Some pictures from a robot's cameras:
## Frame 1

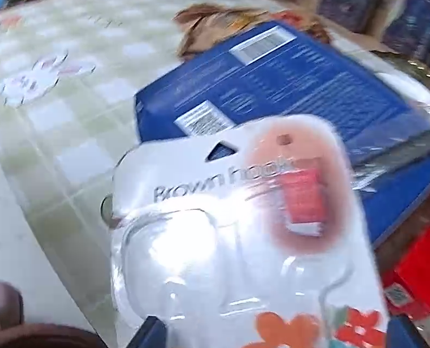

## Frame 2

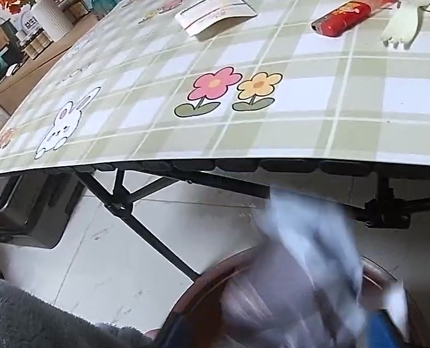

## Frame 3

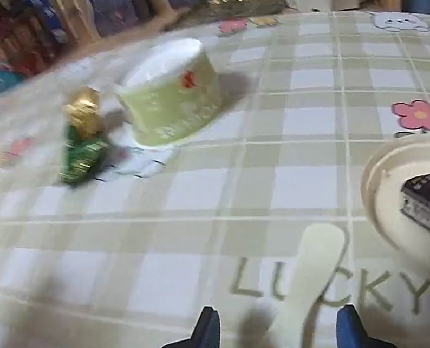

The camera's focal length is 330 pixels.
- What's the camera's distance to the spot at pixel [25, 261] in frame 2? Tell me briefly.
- Roughly 45.9 inches from the viewpoint.
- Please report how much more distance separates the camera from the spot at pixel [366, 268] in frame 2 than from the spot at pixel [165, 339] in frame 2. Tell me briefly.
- Looks like 6.3 inches.
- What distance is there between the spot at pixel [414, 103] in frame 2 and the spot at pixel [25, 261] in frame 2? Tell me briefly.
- About 54.8 inches, straight-line.
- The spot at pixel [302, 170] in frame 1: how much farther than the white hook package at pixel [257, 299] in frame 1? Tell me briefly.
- Around 0.8 inches, I think.
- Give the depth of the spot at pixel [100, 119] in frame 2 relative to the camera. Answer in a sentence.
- It's 11.7 inches away.
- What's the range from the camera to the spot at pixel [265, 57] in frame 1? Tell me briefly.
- Depth: 7.8 inches.
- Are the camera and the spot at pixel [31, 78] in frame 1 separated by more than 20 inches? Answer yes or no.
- No
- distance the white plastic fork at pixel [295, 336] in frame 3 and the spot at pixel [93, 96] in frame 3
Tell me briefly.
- About 9.6 inches, straight-line.
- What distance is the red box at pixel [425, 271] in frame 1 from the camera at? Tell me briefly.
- Approximately 5.6 inches.
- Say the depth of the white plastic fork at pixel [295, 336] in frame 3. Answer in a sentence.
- It's 4.8 inches away.
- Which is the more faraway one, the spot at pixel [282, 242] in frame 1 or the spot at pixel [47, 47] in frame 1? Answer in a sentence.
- The spot at pixel [47, 47] in frame 1 is further.
